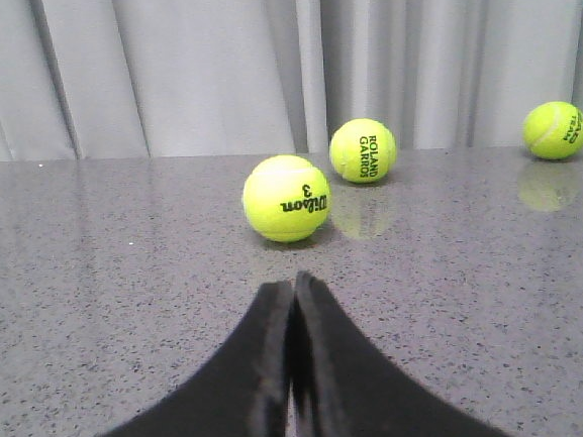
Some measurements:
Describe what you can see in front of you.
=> Three yellow-green tennis balls with dark printing rest on a speckled grey surface. Pale grey, curtain-like material hangs behind them. A dark, pointed shape, likely part of the gripper, reaches up from the bottom of the view.
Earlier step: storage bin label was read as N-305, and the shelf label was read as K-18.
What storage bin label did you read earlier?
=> The storage bin label was N-305.
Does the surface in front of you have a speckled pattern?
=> Yes, the surface is covered in small speckles.
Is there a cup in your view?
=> No, there isn't one.
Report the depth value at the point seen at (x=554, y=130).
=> About 0.536 m
